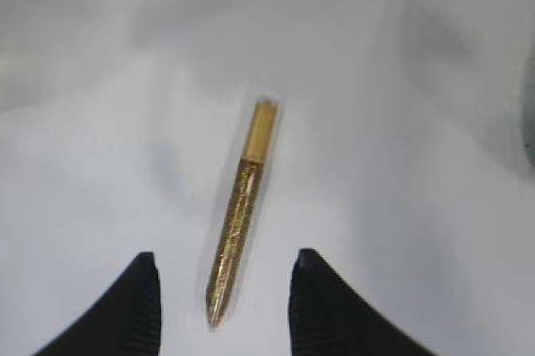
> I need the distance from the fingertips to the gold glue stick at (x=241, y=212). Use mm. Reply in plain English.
The gold glue stick at (x=241, y=212) is 141 millimetres away.
